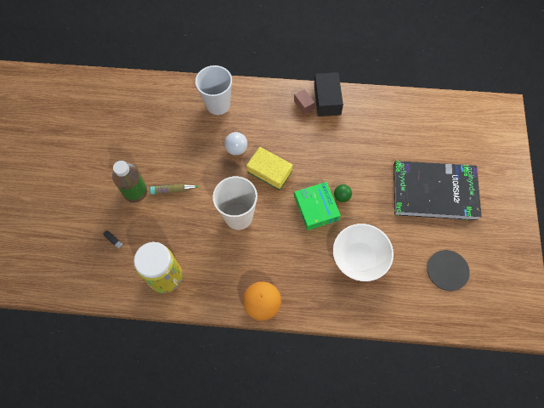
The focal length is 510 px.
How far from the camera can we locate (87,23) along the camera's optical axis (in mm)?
2445

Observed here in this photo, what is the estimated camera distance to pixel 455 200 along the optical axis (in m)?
1.12

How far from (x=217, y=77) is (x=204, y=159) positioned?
0.20m

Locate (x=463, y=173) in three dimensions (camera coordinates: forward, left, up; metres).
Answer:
(1.146, -0.427, 0.067)

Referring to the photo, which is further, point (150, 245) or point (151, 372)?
point (151, 372)

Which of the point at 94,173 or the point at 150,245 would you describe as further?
the point at 94,173

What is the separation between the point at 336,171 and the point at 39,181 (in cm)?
67.6

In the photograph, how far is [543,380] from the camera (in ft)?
5.91

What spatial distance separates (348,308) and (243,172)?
15.03 inches

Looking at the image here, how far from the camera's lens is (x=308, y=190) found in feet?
3.69

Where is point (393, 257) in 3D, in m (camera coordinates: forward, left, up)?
(1.051, -0.248, -0.109)

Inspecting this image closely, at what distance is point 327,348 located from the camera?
6.064 feet

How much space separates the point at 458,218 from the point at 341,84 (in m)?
0.43

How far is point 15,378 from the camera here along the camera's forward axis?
1.82 m

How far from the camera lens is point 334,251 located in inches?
41.63

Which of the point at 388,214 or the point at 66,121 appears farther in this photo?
the point at 66,121

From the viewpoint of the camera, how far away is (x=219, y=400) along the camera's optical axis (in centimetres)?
178.4
